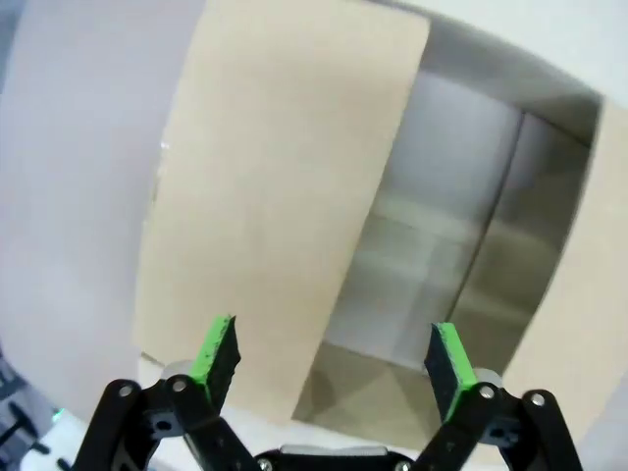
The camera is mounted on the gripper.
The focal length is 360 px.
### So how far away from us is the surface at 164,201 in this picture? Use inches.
Approximately 7.6in.

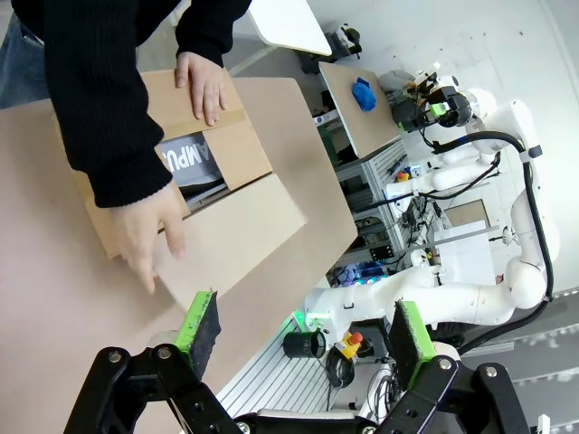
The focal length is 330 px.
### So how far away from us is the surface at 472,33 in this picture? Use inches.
Approximately 92.3in.

